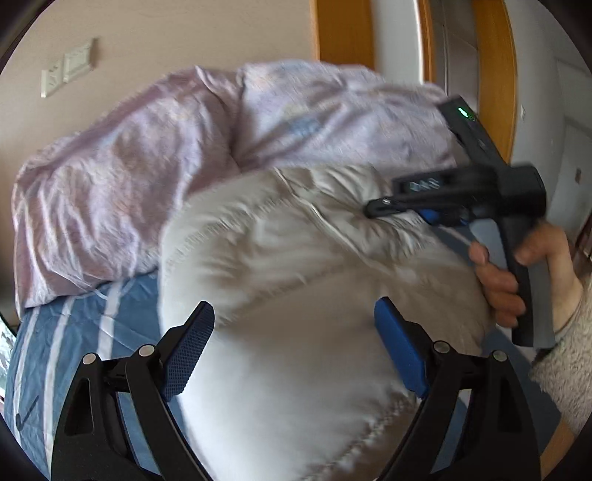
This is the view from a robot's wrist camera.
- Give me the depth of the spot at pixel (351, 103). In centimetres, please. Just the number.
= 35.8
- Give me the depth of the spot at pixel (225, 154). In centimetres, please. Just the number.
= 35.8
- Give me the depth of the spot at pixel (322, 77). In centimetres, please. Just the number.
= 34.3
